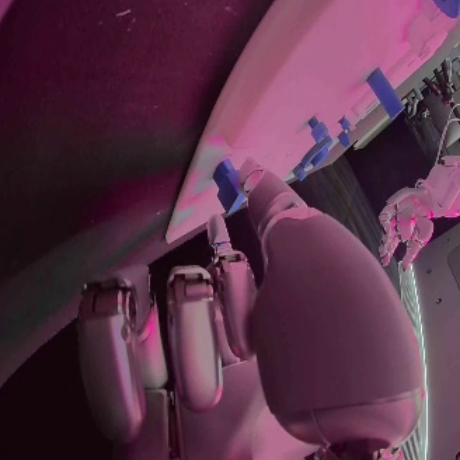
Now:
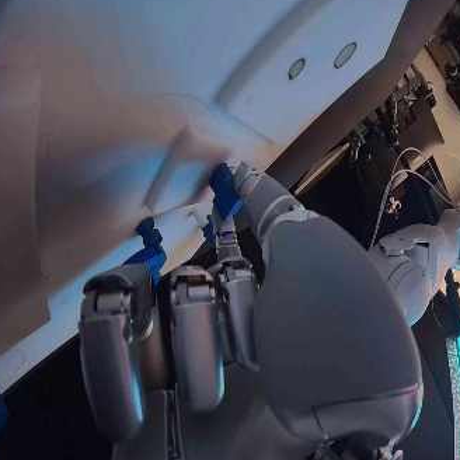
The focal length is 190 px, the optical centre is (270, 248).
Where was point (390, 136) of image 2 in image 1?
[446, 94]
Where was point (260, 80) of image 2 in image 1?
[399, 68]
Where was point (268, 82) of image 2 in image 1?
[401, 69]
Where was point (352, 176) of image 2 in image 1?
[409, 132]
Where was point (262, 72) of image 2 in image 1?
[401, 66]
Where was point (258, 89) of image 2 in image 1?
[398, 71]
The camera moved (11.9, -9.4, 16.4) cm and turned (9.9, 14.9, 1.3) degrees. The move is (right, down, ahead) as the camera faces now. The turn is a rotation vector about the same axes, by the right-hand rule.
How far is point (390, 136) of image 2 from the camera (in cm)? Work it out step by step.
In image 1: (446, 94)
Lens distortion: too large to triangulate
Estimated depth ≈ 59.1 cm
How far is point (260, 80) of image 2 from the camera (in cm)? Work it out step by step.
In image 1: (399, 68)
Lens distortion: too large to triangulate
Estimated depth ≈ 7.9 cm
